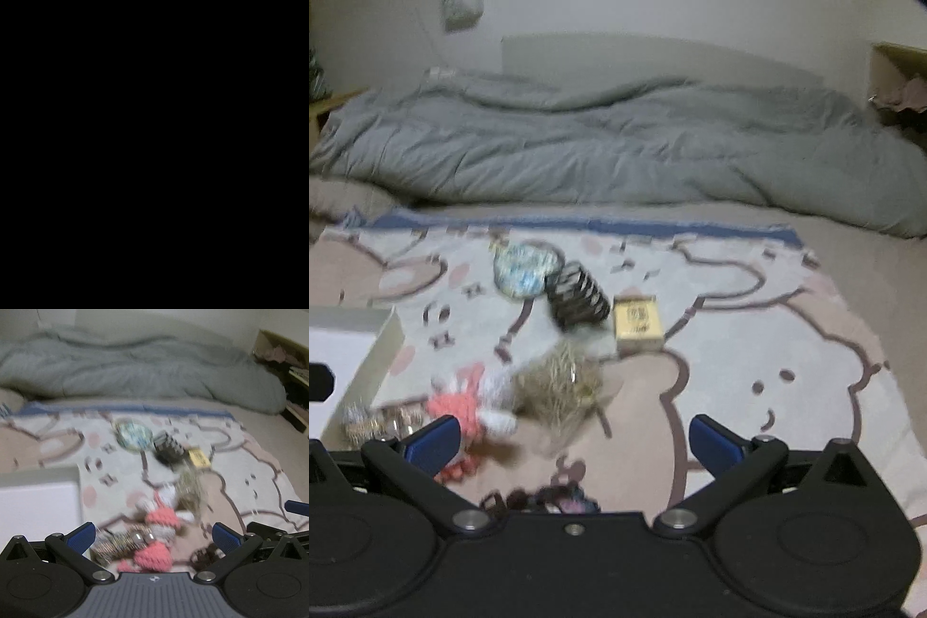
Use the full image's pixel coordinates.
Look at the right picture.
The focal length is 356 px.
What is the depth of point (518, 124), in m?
0.774
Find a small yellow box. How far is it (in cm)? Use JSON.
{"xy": [636, 324], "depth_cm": 39.0}
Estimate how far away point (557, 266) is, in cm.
47.1
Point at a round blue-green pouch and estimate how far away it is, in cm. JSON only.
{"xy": [525, 266], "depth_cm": 46.6}
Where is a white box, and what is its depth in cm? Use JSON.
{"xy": [328, 343], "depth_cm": 40.1}
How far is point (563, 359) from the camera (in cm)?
31.7
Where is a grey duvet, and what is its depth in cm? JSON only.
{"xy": [618, 142], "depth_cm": 71.5}
